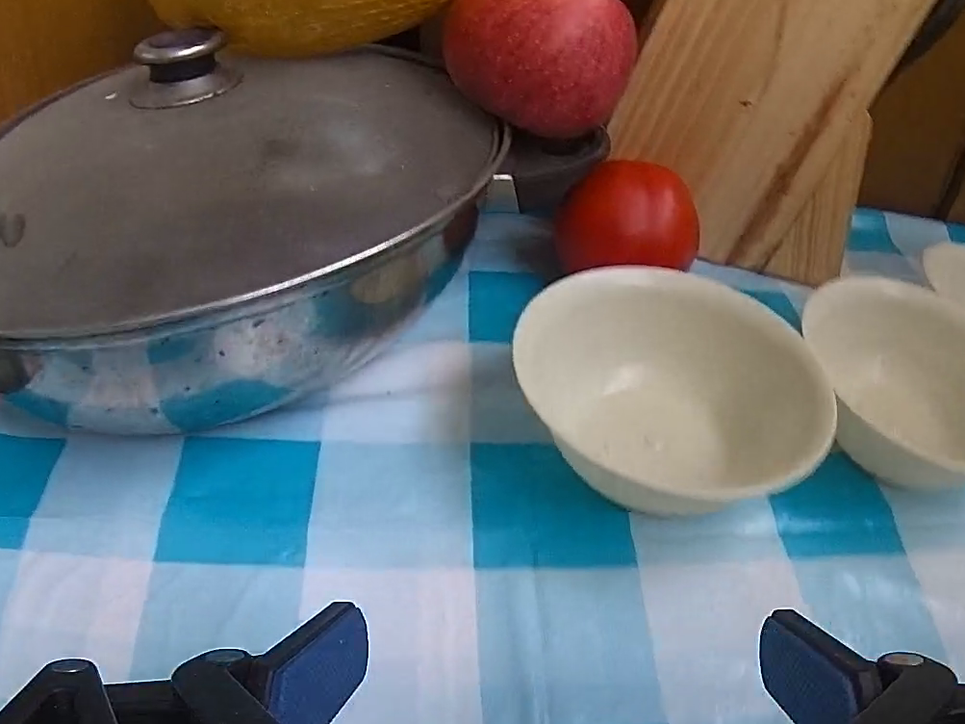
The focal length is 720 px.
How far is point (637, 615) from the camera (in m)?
0.228
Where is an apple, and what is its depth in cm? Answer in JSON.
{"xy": [540, 44], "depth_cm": 23.9}
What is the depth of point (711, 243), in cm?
36.6
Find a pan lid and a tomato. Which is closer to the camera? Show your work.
Pan lid: at (182, 183), depth ≈ 19.9 cm
Tomato: at (630, 214), depth ≈ 29.9 cm
Compare the depths: 19.9 < 29.9
Answer: pan lid
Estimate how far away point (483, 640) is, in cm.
21.4
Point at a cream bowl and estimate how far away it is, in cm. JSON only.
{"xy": [673, 392], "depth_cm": 28.7}
